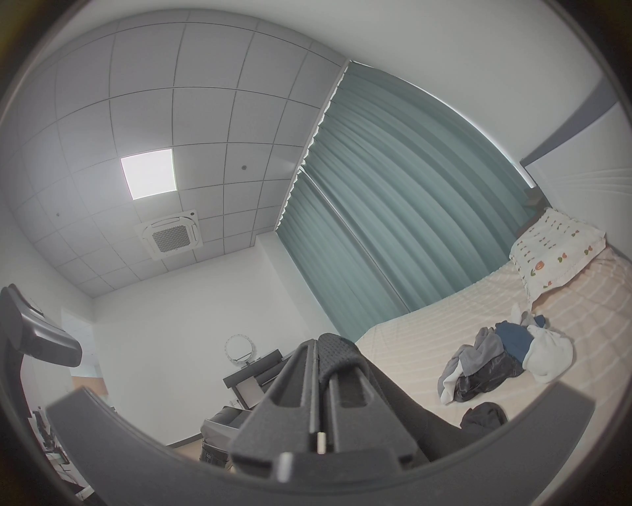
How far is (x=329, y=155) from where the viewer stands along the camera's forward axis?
2088 millimetres

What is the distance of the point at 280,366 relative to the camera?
2354 mm

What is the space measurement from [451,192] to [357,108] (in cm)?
136.8

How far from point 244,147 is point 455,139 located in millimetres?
2239

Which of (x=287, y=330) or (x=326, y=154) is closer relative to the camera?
(x=326, y=154)

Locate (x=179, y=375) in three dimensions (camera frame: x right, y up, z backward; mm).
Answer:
(-2221, -1981, -1936)

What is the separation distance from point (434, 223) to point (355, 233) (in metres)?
0.98

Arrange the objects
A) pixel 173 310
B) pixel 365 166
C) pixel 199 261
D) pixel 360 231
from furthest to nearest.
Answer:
pixel 199 261
pixel 173 310
pixel 360 231
pixel 365 166

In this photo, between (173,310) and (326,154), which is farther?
(173,310)

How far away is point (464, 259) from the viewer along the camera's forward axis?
4.146ft

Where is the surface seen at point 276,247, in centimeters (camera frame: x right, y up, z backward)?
(-84.0, 12.0, -358.8)

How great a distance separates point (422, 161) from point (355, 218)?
1.02m

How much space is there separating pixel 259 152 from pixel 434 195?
2.10 metres

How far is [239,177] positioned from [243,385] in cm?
321.6

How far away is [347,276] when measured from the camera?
2.50 m

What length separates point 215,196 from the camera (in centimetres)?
216.1

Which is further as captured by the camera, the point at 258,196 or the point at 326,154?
the point at 258,196

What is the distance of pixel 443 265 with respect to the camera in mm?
1434

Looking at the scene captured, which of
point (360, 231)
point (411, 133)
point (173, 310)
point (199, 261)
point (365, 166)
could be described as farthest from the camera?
point (199, 261)

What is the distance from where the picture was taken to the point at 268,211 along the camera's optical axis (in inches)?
123.31

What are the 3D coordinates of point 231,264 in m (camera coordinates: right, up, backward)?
(-1.756, -0.227, -3.369)

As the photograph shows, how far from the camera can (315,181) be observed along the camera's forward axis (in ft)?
7.96

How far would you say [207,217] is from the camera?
2.36 metres
